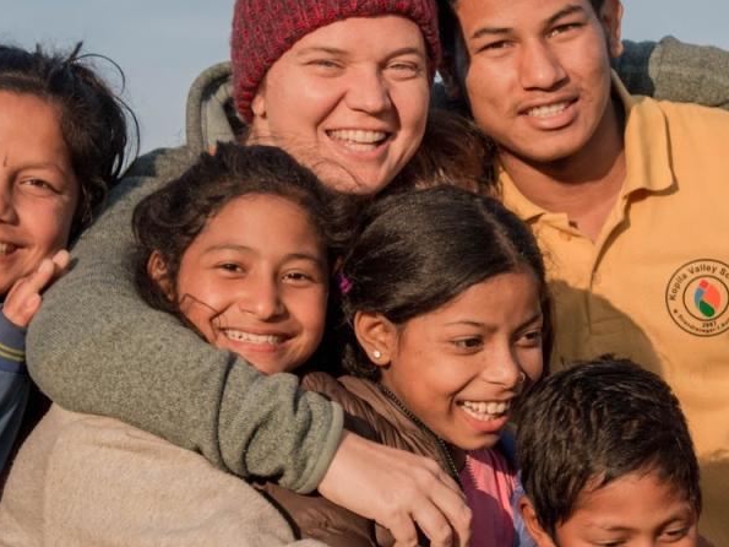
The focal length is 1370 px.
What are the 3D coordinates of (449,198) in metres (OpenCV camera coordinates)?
(0.19, -0.17, 3.07)

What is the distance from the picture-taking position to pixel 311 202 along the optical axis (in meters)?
3.02

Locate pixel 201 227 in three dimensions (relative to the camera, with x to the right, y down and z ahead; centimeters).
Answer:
(-36, -10, 300)

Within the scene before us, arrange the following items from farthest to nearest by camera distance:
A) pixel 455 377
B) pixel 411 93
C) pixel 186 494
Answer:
pixel 411 93 → pixel 455 377 → pixel 186 494

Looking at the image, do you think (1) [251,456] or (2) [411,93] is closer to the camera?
(1) [251,456]

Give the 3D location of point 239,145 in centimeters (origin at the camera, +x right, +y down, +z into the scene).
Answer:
(-29, -30, 323)

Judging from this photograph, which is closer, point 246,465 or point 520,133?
point 246,465

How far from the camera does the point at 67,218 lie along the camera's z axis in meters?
3.41

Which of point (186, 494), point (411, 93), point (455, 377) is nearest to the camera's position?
point (186, 494)

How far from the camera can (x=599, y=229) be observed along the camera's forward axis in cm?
369

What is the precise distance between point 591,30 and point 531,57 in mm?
187

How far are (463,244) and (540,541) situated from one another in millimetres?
644

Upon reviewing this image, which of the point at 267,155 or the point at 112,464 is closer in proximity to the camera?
the point at 112,464

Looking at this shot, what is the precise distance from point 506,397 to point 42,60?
4.96 ft

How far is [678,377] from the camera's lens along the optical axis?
350 cm

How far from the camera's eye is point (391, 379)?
3.01m

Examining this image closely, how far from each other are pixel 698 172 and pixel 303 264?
4.17 ft

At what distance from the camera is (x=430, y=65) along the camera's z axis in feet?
11.6

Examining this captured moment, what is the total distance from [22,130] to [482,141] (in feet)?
4.01

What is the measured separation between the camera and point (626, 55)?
4115 mm

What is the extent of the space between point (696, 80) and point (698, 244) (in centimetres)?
66

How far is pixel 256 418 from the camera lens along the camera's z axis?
99.4 inches

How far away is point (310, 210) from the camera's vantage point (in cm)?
300
